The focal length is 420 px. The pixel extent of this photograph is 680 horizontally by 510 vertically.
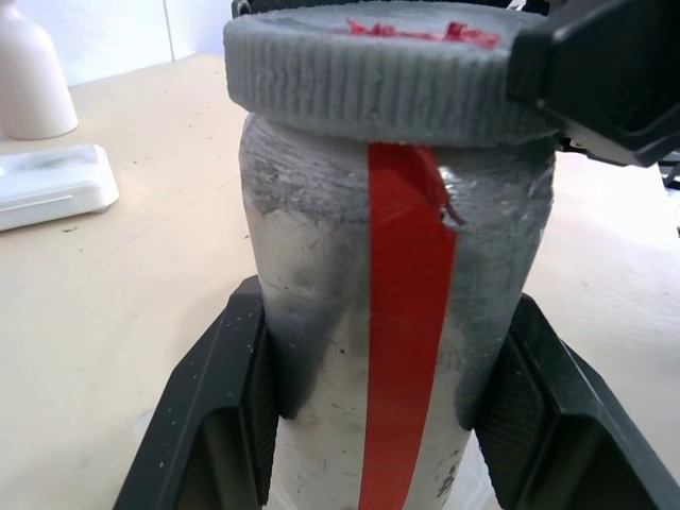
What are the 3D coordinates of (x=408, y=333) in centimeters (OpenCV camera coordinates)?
(1.0, 1.0, 5.8)

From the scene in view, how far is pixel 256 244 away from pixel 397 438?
39 millimetres

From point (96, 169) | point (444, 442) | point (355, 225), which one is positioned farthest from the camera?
point (96, 169)

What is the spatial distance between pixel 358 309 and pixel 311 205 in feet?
0.050

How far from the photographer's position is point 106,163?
1.168 ft

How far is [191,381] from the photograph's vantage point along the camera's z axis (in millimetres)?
60

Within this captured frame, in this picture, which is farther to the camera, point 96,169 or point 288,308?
point 96,169

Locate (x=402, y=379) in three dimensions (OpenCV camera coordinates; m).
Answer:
(0.009, 0.018, 0.062)

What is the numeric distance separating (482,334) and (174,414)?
1.76 inches

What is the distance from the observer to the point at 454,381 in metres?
0.064

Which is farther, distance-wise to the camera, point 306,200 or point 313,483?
point 313,483

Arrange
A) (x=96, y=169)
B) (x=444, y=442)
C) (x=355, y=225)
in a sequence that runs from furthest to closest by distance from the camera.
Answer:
(x=96, y=169)
(x=444, y=442)
(x=355, y=225)

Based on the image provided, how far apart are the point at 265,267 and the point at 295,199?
0.043 ft

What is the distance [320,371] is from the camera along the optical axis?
65mm

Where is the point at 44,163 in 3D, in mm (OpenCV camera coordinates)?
(-242, -79, 343)

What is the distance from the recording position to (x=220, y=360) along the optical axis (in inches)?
2.46

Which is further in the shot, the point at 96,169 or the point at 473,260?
the point at 96,169

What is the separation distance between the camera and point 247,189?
6.0 centimetres

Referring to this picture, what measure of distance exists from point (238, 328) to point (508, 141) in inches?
1.90

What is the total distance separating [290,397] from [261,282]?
0.022 meters

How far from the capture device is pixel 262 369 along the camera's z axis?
0.067 m

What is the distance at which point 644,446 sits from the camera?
5.5cm

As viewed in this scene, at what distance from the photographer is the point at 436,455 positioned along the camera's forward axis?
75 mm
